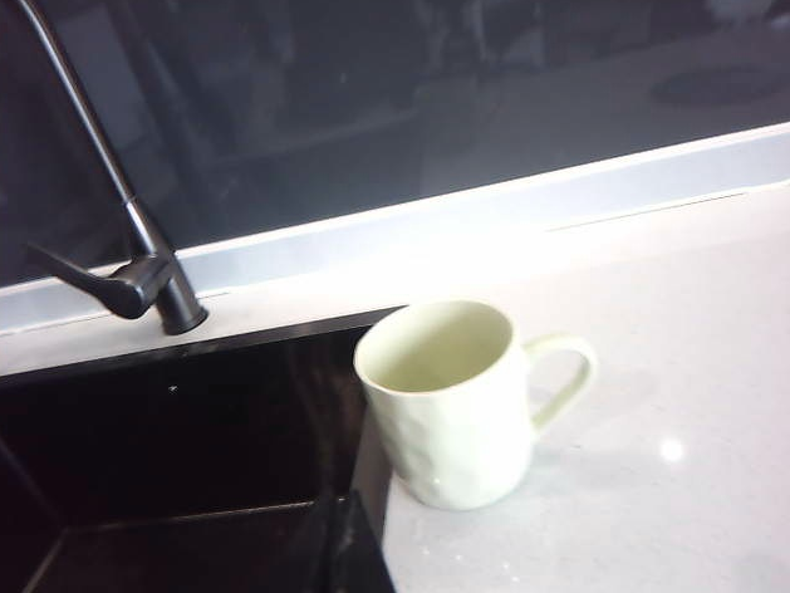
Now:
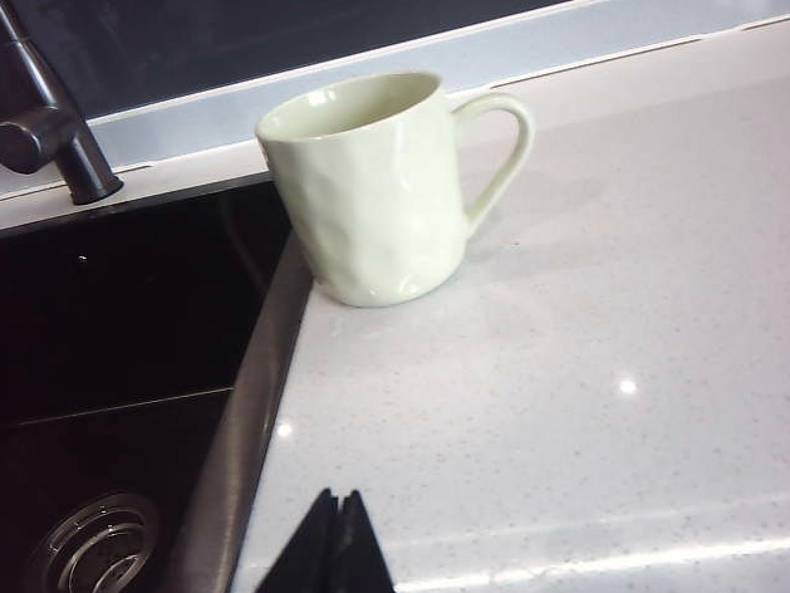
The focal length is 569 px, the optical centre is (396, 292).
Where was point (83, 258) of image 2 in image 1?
[174, 387]
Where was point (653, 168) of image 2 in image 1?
[703, 366]
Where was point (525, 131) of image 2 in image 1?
[589, 364]
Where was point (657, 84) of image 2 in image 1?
[705, 250]
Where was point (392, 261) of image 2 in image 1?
[469, 479]
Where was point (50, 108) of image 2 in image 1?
[151, 257]
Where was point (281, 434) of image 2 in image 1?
out of view
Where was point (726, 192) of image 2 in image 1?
[772, 409]
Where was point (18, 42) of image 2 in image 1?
[127, 203]
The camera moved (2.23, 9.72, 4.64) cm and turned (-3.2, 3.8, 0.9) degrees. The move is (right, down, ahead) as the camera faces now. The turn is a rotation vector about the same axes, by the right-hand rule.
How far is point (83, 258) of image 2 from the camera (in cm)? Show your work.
In image 1: (174, 387)
Lens distortion: small
Without the rotation = (174, 387) rotated by (3.2, -3.8, -0.9) degrees = (133, 361)
Parallax in y = 361 - 258 = 103 px
Pixels from centre = 361 - 292 = 69 px
Depth = (focal length · move down - pixels from centre · move ahead) / parallax = (569 · 9.72 - 69 · 4.64) / 103 = (5530.68 - 320.16) / 103 = 5210.52 / 103 = 50.6 cm
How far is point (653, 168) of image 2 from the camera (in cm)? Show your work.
In image 1: (703, 366)
Lens distortion: small
Without the rotation = (703, 366) rotated by (3.2, -3.8, -0.9) degrees = (655, 328)
Parallax in y = 328 - 168 = 160 px
Pixels from centre = 328 - 292 = 36 px
Depth = (focal length · move down - pixels from centre · move ahead) / parallax = (569 · 9.72 - 36 · 4.64) / 160 = (5530.68 - 167.04) / 160 = 5363.64 / 160 = 33.5 cm
